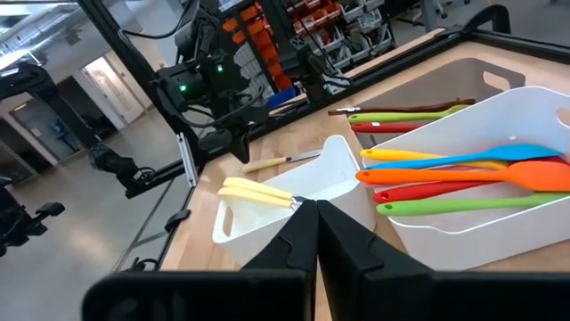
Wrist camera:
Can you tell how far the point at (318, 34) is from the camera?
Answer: ~2.135 m
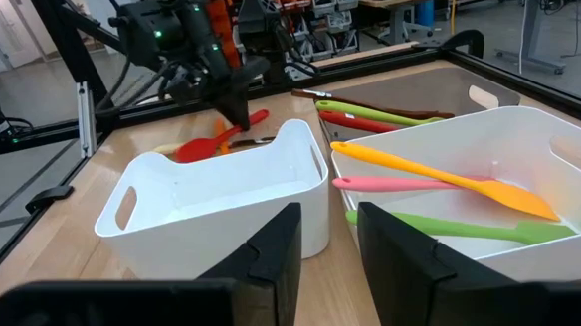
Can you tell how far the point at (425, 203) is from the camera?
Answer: ~0.323 m
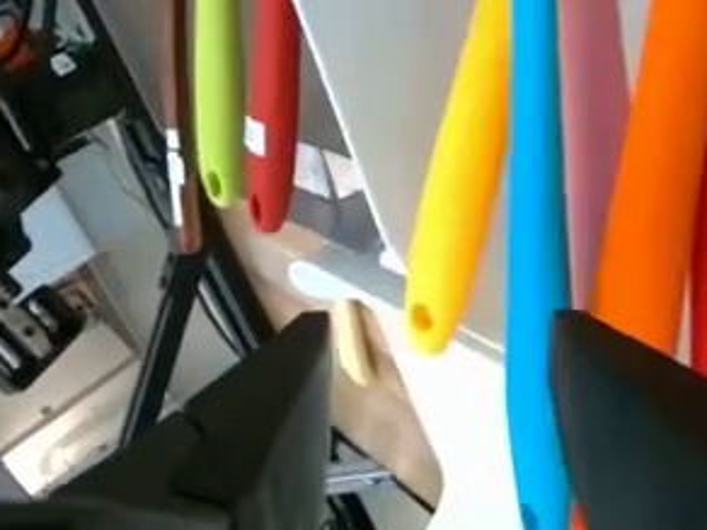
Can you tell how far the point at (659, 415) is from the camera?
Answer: ~0.075 m
